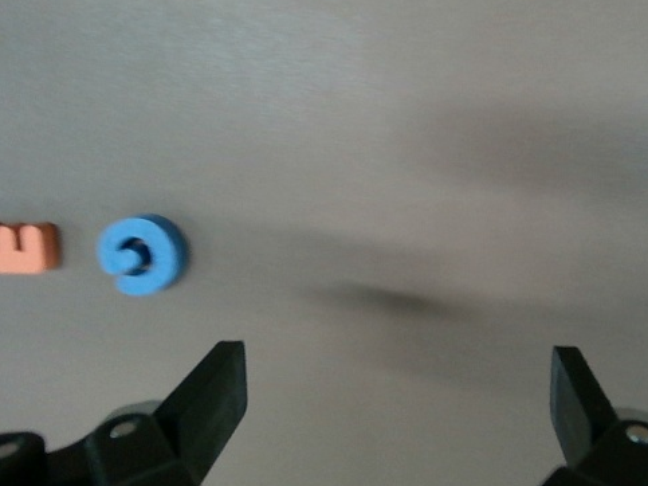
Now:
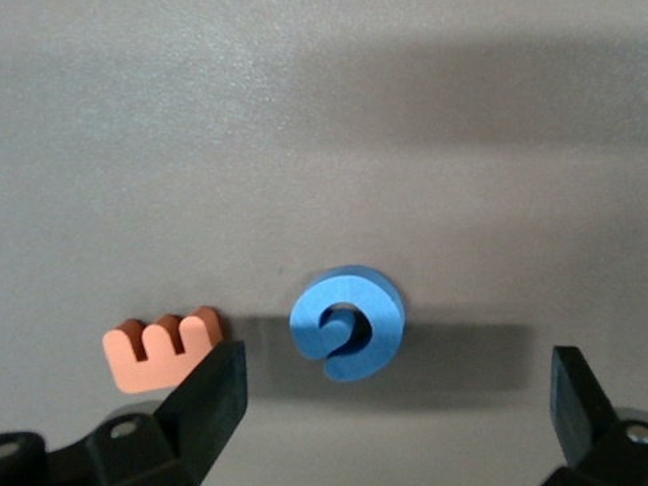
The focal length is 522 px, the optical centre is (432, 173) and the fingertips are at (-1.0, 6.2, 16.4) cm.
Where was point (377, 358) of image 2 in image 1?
[152, 282]
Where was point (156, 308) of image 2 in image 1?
[11, 215]
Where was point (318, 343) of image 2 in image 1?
[114, 262]
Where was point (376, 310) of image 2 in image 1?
[157, 248]
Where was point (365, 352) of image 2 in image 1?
[145, 276]
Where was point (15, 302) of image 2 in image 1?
out of view
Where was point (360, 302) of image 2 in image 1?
[147, 240]
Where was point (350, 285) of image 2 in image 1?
[144, 226]
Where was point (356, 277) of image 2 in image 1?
[150, 222]
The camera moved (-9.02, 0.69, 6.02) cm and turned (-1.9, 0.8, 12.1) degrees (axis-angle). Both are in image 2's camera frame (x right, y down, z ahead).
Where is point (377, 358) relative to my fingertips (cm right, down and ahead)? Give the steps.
Same point in image 1: (152, 282)
Lens distortion: small
With the camera's turn undone = (152, 282) rotated by (1.9, -0.8, -12.1) degrees = (172, 322)
Disparity in x = 172 - 377 = -205 px
Pixels from centre = 172 - 432 = -260 px
Depth = (focal length × move right - pixels from centre × move ahead) / disparity = (522 × (-9.02) - (-260) × 6.02) / (-205) = (-4708.44 - (-1565.2)) / (-205) = -3143.24 / (-205) = 15.3 cm
Right of the camera = (x - centre x) × depth / focal length = (377 - 432) × 15.3 / 522 = -1.6 cm
Down from the camera = (y - centre y) × depth / focal length = (358 - 173) × 15.3 / 522 = 5.4 cm
From the fingertips = (right, down, depth) - fingertips = (-1.6, 5.4, 15.3) - (-1.0, 6.2, 16.4) = (-0.6, -0.8, -1.1) cm
Would the fingertips close on that exact spot? yes
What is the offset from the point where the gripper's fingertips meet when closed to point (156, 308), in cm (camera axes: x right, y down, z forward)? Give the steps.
Same point in image 1: (11, 215)
Lens distortion: small
With the camera's turn undone = (11, 215) rotated by (1.9, -0.8, -12.1) degrees = (18, 287)
Disparity in x = 18 - 156 = -138 px
Pixels from centre = 18 - 432 = -414 px
Depth = (focal length × move right - pixels from centre × move ahead) / disparity = (522 × (-9.02) - (-414) × 6.02) / (-138) = (-4708.44 - (-2492.28)) / (-138) = -2216.16 / (-138) = 16.1 cm
Right of the camera = (x - centre x) × depth / focal length = (156 - 432) × 16.1 / 522 = -8.5 cm
Down from the camera = (y - centre y) × depth / focal length = (308 - 173) × 16.1 / 522 = 4.2 cm
From the fingertips = (right, down, depth) - fingertips = (-8.5, 4.2, 16.1) - (-1.0, 6.2, 16.4) = (-7.5, -2.0, -0.3) cm
Would the fingertips close on that exact spot? no
